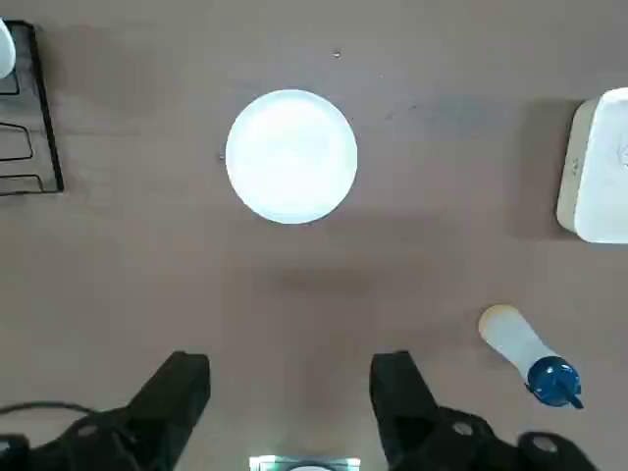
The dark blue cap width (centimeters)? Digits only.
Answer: 5.9
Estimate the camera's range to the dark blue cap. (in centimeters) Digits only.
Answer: 45.3
